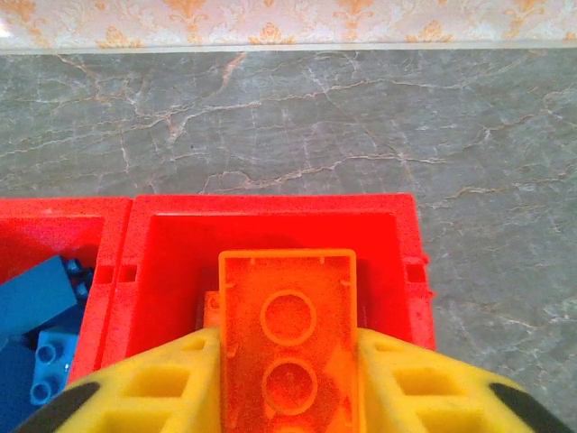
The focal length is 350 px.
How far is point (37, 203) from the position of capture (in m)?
0.151

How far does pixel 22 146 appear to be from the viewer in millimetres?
261

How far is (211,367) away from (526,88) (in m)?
0.313

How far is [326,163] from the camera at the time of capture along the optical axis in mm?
248

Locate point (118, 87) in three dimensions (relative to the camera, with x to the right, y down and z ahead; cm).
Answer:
(-14.1, -10.3, 28.5)

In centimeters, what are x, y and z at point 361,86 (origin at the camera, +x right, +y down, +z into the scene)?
(5.5, -10.1, 27.9)

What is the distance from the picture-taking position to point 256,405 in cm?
8.5

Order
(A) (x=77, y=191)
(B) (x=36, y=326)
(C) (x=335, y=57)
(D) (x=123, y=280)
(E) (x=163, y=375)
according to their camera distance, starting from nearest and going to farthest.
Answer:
(E) (x=163, y=375)
(D) (x=123, y=280)
(B) (x=36, y=326)
(A) (x=77, y=191)
(C) (x=335, y=57)

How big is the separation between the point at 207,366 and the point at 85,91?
0.958ft

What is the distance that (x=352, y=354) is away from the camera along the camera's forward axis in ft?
0.278

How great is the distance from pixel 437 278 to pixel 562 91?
190 mm

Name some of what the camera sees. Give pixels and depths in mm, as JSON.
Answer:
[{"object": "orange brick", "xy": [288, 326], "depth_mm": 87}]

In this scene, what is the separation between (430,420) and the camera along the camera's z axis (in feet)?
0.186

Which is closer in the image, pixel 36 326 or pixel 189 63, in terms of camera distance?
pixel 36 326

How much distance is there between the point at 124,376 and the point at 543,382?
0.703ft

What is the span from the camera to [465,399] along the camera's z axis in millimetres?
59

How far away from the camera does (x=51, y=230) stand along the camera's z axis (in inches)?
6.28

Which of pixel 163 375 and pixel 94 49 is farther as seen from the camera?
pixel 94 49
